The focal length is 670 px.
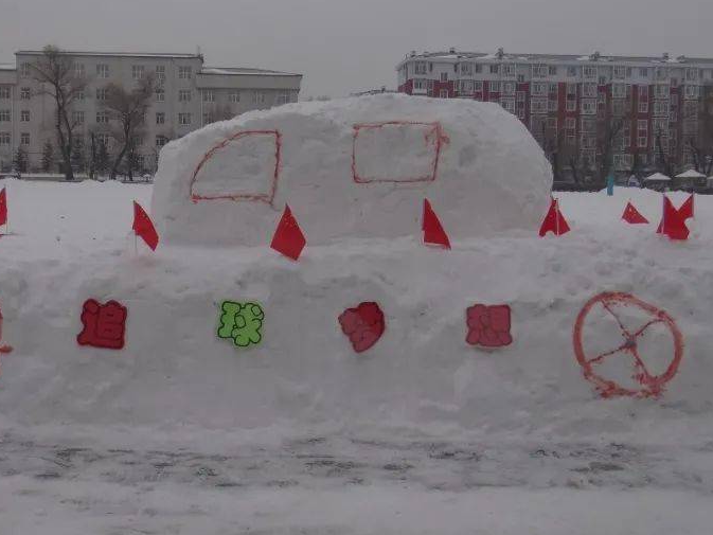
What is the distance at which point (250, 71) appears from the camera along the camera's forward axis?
7072cm

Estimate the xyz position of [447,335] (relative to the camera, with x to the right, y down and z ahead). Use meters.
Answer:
(0.69, 0.51, 5.20)

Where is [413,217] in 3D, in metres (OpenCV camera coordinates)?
(0.50, -0.45, 5.96)

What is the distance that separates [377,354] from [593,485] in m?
1.70

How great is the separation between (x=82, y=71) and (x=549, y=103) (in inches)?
2049

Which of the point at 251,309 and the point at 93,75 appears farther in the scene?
the point at 93,75

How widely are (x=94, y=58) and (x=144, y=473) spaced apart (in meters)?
74.8

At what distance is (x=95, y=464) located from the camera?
173 inches

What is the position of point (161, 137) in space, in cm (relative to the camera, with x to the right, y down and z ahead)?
(-2120, -1419, 7063)

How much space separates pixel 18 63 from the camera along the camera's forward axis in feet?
226

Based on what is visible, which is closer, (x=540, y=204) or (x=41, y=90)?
(x=540, y=204)

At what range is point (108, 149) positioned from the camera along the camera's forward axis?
72260 millimetres

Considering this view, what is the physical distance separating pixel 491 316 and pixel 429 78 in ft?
239

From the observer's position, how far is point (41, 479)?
164 inches

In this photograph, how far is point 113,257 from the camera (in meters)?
5.43

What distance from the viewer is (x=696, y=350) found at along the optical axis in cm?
522

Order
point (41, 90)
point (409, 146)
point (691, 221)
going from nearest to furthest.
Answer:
1. point (409, 146)
2. point (691, 221)
3. point (41, 90)

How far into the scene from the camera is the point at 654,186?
5535 centimetres

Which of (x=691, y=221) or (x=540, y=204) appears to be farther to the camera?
(x=691, y=221)

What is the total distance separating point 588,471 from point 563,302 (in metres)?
1.30

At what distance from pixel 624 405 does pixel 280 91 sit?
6576 centimetres

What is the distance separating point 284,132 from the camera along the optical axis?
6.05 metres

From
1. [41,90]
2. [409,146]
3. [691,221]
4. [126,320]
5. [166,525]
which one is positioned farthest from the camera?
[41,90]
